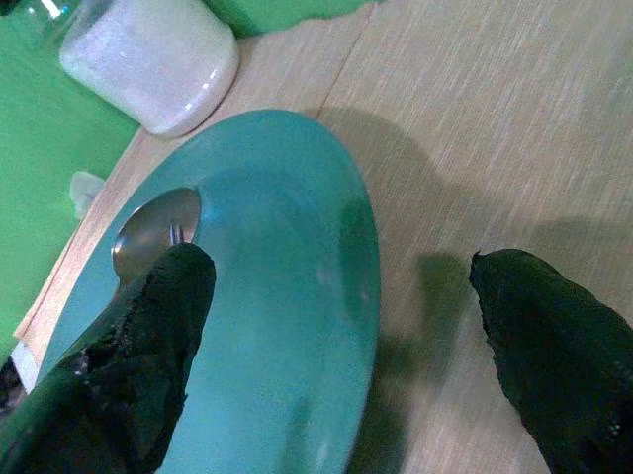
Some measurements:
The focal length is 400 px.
Depth comparison between the spot at pixel (453, 252) and the spot at pixel (515, 365): which is farther? Answer: the spot at pixel (453, 252)
depth of the spot at pixel (310, 93) Answer: about 22.8 cm
Measure the straight-line distance from the spot at pixel (40, 108) to the spot at pixel (342, 197). Answer: about 31.8 cm
So which is further, the spot at pixel (605, 30) or the spot at pixel (40, 108)? Answer: the spot at pixel (40, 108)
How long would a straight line from the spot at pixel (453, 252) to the spot at pixel (515, 365) be? Answer: about 5.2 cm
